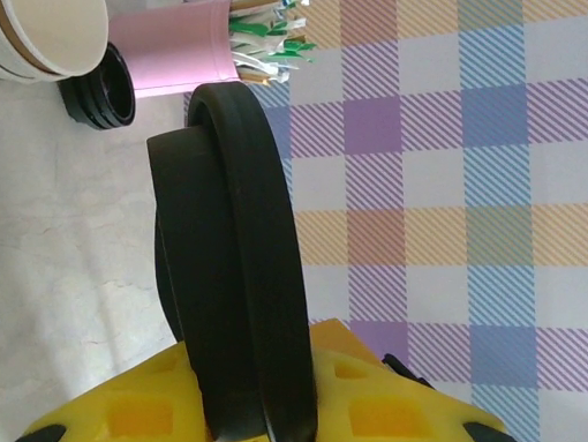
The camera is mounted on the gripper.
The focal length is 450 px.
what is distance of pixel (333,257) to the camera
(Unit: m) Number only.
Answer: 0.743
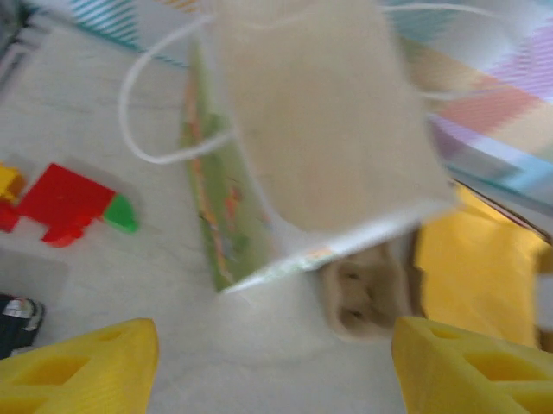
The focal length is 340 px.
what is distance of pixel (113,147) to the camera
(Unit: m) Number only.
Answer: 0.425
